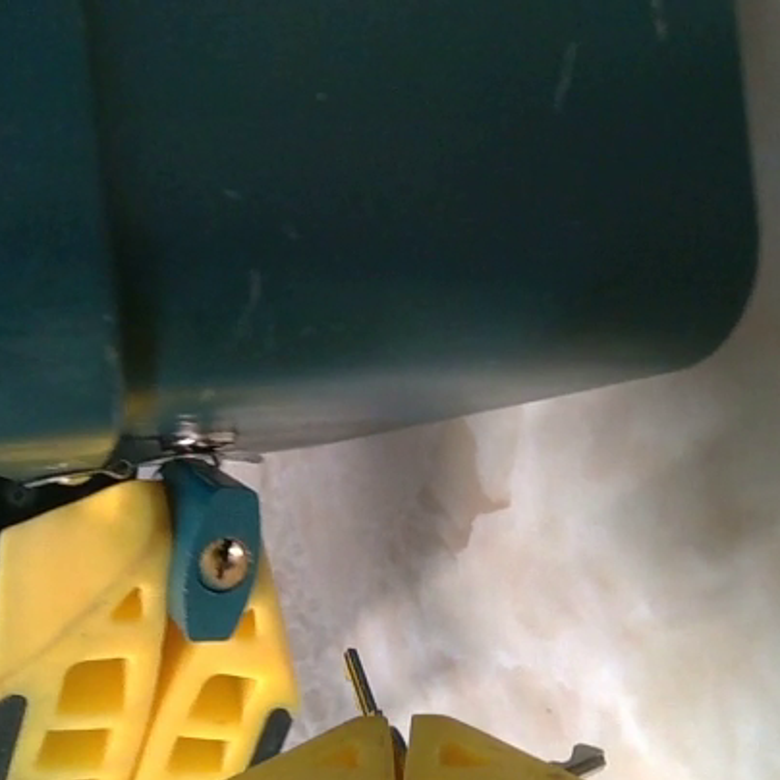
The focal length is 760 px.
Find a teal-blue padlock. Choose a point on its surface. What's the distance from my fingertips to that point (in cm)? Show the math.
Where the fingertips would meet: pixel (403, 758), depth ≈ 9.3 cm
Teal-blue padlock: pixel (215, 510), depth ≈ 11.5 cm
Ahead = object depth − fingertip depth = 11.5 − 9.3 = 2.2 cm
Right of the fingertips ≈ -2.8 cm
Down from the fingertips ≈ -2.9 cm
Straight-line distance = √(ahead² + right² + down²) = √(2.2² + (-2.8)² + (-2.9)²) = 4.6 cm
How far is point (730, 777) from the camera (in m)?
0.114
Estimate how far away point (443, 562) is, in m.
0.193
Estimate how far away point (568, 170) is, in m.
0.069
